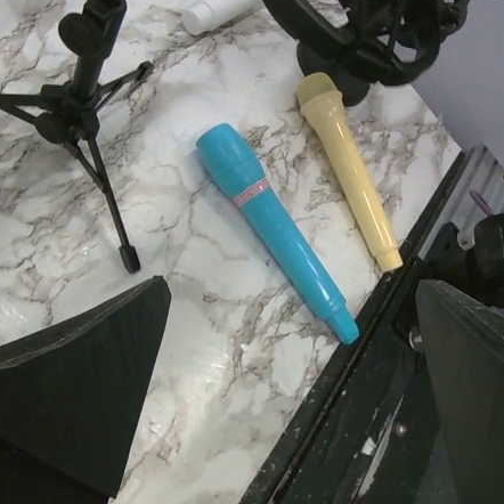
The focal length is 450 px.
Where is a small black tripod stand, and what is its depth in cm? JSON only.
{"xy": [72, 105], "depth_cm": 29.1}
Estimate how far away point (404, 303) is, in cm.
50.6
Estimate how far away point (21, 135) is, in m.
0.334
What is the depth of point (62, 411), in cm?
8.5
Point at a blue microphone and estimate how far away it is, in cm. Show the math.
Position in the image: (228, 159)
Opposite edges: (209, 130), (351, 342)
Size in the image = √((351 − 209)² + (342 − 130)²) = 255 px
Actual size ≈ 23.5 cm
Distance from the camera = focal length × actual size / size in the image = 450 × 23.5 / 255 = 41.5 cm
